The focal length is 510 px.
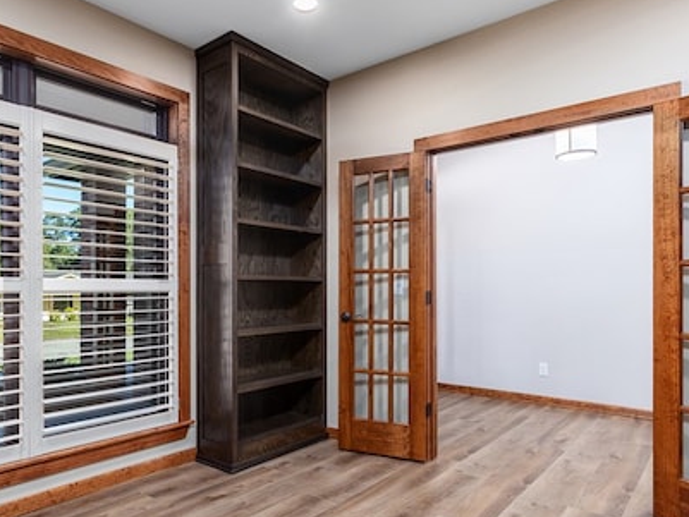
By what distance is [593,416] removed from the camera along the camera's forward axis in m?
4.78

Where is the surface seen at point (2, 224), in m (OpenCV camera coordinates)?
(-1.70, -0.17, 2.41)

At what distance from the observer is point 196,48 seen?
3.55 m

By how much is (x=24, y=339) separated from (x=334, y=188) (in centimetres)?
244

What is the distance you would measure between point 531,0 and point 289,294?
253cm

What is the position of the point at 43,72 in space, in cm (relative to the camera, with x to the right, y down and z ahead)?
(-169, -103, 281)

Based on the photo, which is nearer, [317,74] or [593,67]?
[593,67]

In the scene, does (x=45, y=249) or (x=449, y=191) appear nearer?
(x=45, y=249)

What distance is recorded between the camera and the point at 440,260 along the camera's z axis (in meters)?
6.10

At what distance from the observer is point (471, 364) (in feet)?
18.9

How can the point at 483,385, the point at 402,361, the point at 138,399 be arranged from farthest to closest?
the point at 483,385, the point at 402,361, the point at 138,399

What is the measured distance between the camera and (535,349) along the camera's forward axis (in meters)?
5.35

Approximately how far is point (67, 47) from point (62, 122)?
1.46 feet

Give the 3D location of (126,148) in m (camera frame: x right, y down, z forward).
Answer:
(-1.34, -0.67, 3.07)

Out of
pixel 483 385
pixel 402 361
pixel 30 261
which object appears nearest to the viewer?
pixel 30 261

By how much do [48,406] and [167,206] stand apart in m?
1.43

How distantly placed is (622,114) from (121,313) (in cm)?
304

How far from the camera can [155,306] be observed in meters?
3.24

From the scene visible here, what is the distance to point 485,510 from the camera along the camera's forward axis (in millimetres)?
2664

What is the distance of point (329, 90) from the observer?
4183 mm

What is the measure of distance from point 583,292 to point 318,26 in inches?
140

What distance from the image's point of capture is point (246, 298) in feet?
12.3
